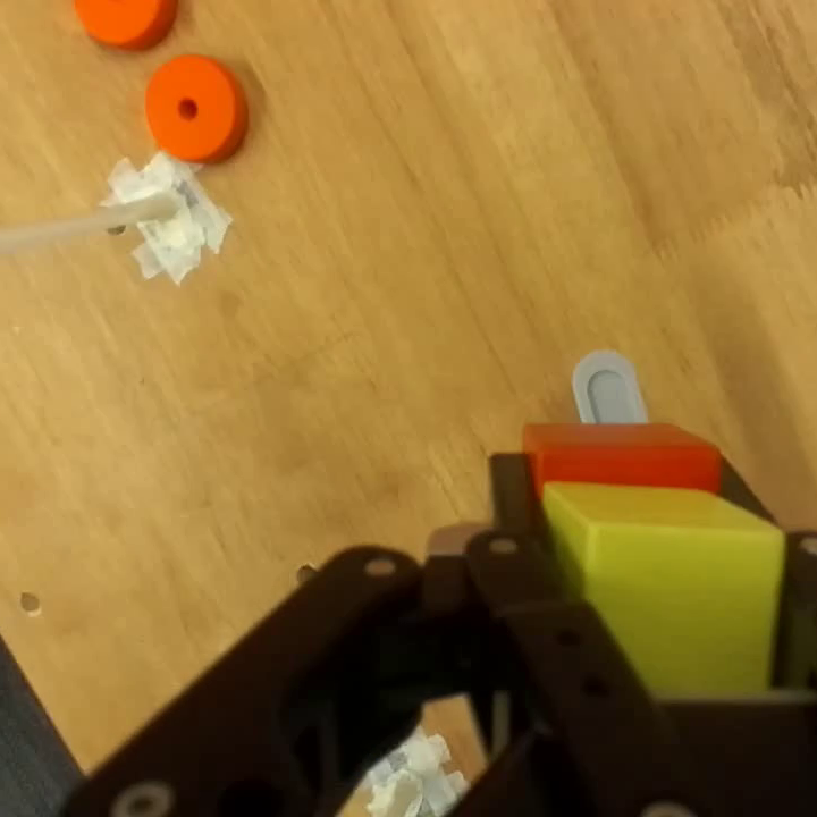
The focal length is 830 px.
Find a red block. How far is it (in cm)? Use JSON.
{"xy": [623, 457], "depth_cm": 15.2}
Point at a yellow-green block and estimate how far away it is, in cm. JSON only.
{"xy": [691, 591], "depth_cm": 11.7}
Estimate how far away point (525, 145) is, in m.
0.288
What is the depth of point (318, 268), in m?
0.311
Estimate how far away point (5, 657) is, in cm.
123.5
